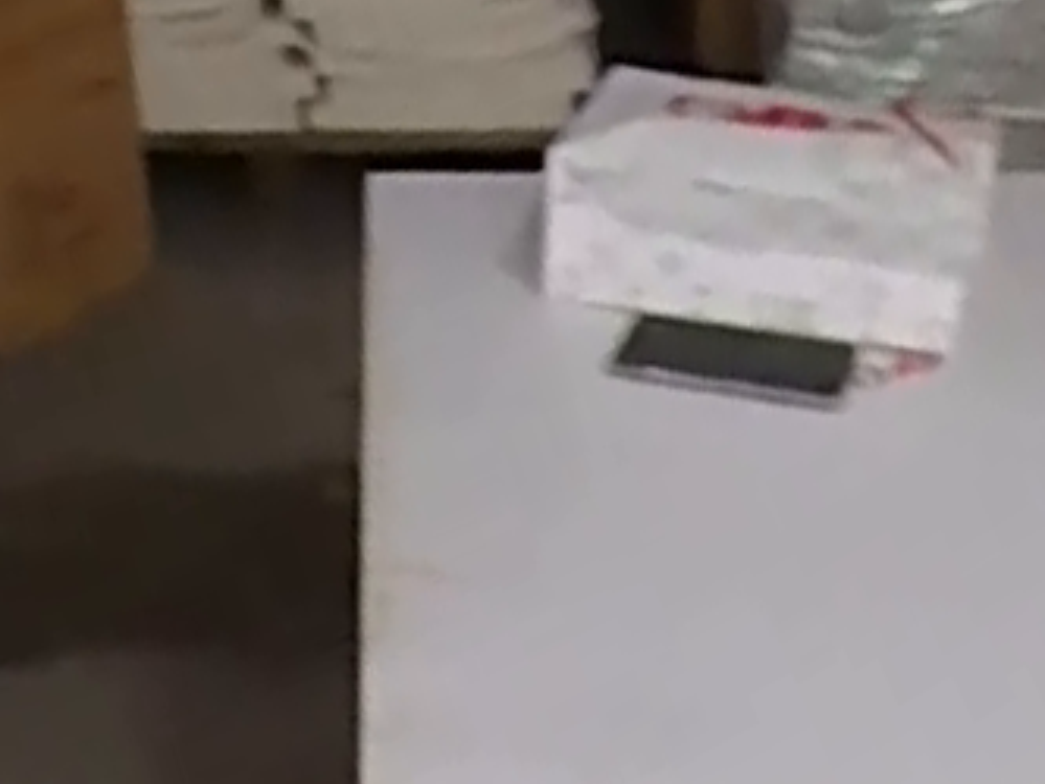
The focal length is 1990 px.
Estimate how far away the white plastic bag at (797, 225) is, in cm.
144.0
